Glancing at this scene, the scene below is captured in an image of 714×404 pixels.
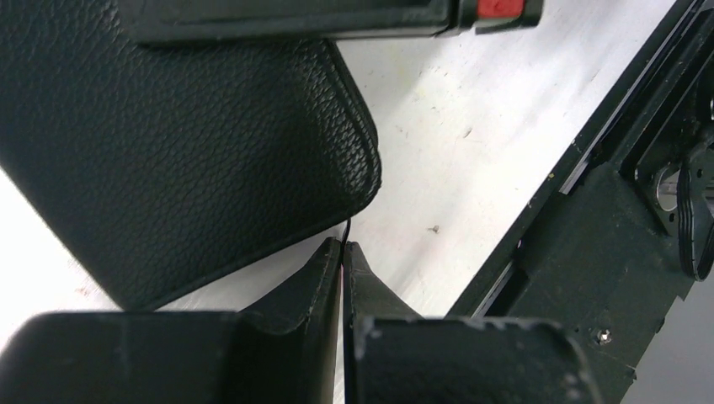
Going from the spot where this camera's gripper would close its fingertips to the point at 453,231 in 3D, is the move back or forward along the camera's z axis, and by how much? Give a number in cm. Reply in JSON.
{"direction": "forward", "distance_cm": 3.1}

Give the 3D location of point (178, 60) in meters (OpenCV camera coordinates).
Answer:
(-0.051, -0.042, 0.104)

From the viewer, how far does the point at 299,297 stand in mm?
86

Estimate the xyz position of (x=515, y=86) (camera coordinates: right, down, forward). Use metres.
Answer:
(0.083, -0.062, 0.186)

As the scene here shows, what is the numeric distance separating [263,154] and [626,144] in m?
0.231

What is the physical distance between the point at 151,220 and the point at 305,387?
0.255 feet

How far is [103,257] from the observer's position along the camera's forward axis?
11.1 centimetres

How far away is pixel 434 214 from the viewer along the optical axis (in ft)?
0.575

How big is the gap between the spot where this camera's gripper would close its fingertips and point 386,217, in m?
0.028

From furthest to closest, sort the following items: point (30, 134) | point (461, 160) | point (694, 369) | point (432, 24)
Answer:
point (694, 369) > point (461, 160) > point (30, 134) > point (432, 24)

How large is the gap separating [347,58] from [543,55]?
112mm

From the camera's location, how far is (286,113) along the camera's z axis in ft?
0.371

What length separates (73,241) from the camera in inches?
4.28

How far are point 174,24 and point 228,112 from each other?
0.028 metres

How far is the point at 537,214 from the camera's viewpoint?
21.6 centimetres

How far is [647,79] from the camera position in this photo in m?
0.235

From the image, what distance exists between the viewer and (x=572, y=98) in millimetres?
203

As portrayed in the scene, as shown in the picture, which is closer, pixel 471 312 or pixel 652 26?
pixel 471 312

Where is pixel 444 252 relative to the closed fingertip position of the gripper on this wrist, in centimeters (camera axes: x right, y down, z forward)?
(5.0, 0.6, 3.1)

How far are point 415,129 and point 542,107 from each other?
8.1 cm

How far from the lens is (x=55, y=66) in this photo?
0.100m

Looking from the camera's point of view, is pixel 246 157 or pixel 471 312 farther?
pixel 471 312

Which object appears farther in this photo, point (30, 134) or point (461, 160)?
point (461, 160)

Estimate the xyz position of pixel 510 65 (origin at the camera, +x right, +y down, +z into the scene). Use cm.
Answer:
(7.9, -7.2, 18.3)

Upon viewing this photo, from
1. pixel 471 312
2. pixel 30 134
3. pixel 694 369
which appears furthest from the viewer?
pixel 694 369

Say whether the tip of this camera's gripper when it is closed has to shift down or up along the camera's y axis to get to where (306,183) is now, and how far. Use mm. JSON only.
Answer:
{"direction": "up", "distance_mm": 25}

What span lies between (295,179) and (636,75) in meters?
0.239
